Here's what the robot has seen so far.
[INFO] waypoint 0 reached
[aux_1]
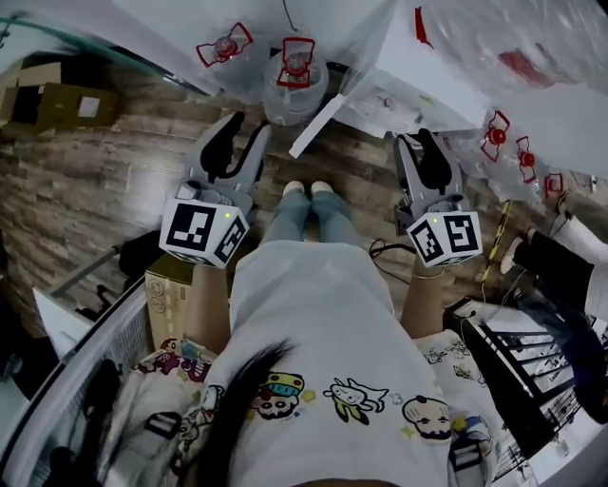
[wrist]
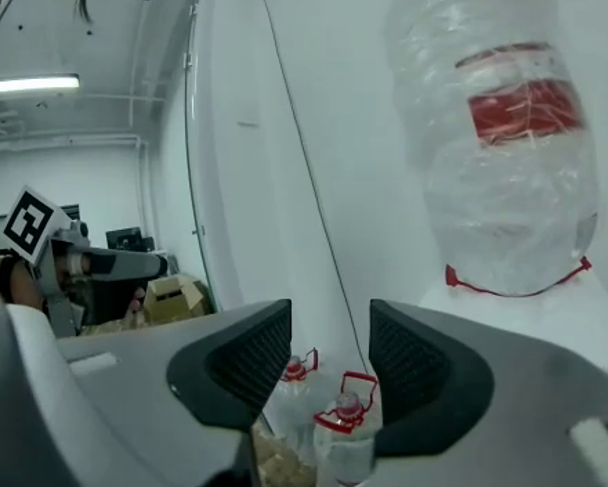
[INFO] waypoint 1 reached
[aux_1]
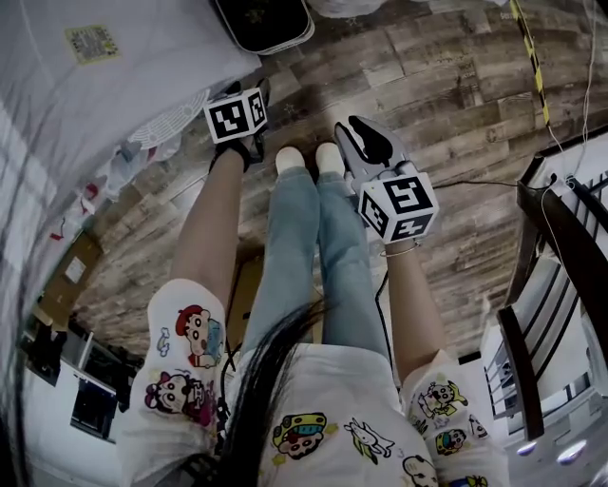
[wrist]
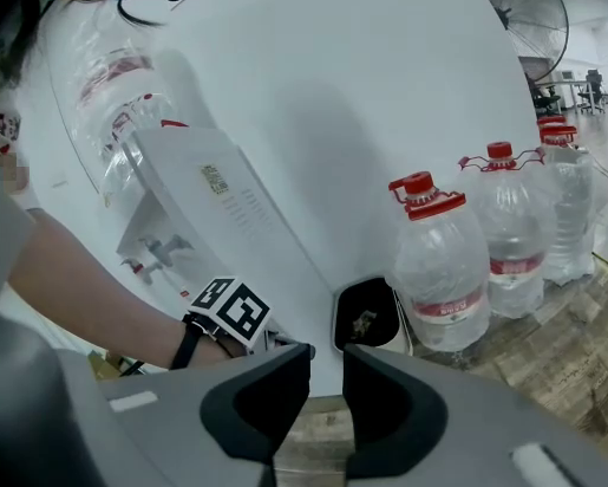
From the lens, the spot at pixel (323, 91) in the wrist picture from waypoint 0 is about 51.7 cm away.
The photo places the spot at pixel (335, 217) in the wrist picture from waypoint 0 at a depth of 61.1 cm.
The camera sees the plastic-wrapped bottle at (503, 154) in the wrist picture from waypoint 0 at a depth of 13.0 cm.
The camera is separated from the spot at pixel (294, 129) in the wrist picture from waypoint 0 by 64.2 cm.
